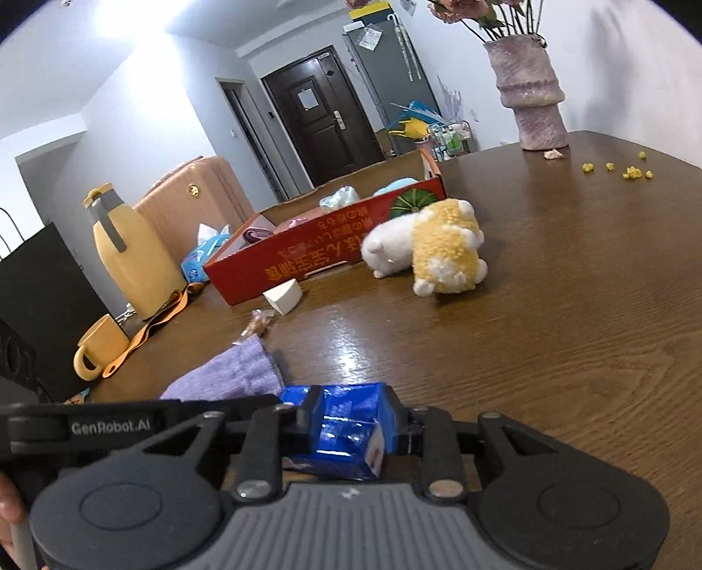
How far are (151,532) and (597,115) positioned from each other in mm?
906

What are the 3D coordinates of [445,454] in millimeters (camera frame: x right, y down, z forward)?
(22, 32, 70)

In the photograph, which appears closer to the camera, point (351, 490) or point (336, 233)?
point (351, 490)

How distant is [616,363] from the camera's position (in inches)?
5.68

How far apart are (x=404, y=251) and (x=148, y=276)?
0.558m

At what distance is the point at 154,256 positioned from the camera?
593 millimetres

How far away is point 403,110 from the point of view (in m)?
2.555

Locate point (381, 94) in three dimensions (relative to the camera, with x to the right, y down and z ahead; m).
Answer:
(0.264, -2.053, 2.514)

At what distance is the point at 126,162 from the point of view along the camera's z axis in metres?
2.495

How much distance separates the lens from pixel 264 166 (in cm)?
350.9

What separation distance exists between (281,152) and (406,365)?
456.7cm

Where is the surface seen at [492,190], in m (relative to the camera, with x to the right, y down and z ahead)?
(0.200, -0.181, 0.414)

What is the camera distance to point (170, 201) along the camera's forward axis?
0.627 metres

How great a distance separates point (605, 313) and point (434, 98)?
3.100 meters

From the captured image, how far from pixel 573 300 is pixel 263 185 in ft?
11.907

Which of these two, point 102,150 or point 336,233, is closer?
point 336,233

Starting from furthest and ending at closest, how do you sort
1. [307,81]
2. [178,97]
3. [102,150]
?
1. [307,81]
2. [102,150]
3. [178,97]

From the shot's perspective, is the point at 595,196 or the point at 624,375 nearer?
the point at 624,375

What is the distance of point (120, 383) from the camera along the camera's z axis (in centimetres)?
41.5

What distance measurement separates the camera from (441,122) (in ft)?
6.571

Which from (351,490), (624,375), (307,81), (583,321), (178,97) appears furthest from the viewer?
(307,81)

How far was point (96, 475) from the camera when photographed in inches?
1.79

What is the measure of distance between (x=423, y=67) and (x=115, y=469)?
10.528 ft
